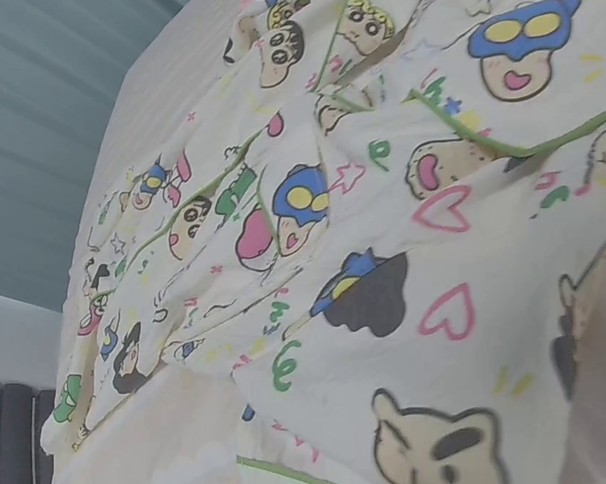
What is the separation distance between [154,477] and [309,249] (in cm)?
17.4

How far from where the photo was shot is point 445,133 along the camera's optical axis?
147 millimetres

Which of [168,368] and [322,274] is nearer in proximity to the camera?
[322,274]

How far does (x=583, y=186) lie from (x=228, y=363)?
0.561 ft

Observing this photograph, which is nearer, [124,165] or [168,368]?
[168,368]

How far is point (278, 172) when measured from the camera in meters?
0.223

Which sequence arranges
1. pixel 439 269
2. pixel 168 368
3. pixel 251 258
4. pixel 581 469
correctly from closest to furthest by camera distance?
pixel 581 469, pixel 439 269, pixel 251 258, pixel 168 368

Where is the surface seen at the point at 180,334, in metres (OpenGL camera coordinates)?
(-0.077, -0.052, -0.231)

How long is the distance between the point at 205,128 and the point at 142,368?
180mm

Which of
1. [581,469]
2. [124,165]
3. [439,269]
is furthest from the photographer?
[124,165]

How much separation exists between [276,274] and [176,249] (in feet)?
0.447

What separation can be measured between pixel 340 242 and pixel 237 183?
0.116 metres

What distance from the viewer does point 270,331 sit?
173 mm

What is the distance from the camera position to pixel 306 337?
149mm

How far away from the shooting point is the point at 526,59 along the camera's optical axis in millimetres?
136

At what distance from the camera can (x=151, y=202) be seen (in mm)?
348

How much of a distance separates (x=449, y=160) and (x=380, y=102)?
77 mm

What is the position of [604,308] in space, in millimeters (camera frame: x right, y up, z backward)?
(94, -16, -93)

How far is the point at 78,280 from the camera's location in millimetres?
566

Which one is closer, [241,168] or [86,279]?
[241,168]

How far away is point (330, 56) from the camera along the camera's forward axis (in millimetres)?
238

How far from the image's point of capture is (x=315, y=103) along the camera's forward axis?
22.1 centimetres

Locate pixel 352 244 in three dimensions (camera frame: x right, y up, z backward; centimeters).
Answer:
(2.0, -0.1, -15.9)
